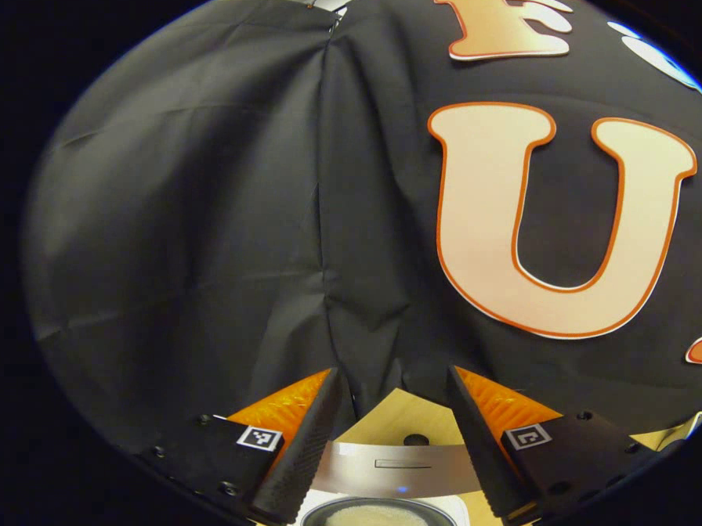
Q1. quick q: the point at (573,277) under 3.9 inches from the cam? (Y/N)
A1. N

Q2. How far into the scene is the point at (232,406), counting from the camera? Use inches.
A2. 19.4

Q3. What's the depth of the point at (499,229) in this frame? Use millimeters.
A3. 258

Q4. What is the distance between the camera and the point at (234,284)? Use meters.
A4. 0.475

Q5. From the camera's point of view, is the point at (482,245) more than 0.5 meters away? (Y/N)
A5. N

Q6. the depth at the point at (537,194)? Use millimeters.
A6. 209

